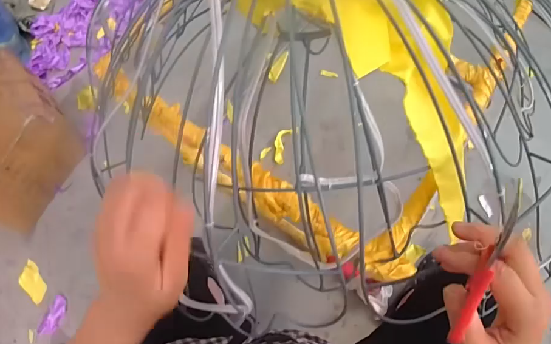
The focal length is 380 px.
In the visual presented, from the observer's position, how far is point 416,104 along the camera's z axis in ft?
1.158

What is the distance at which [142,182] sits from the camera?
0.786ft

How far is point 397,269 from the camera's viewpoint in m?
0.464

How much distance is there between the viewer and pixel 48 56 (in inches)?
62.20

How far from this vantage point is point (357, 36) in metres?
0.363

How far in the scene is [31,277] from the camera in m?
1.145

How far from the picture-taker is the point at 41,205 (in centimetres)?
130.3

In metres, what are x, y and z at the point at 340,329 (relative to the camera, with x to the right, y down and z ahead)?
(0.168, 0.404, 0.890)

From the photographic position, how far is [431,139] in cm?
36.2

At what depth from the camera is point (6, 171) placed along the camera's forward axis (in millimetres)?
1064
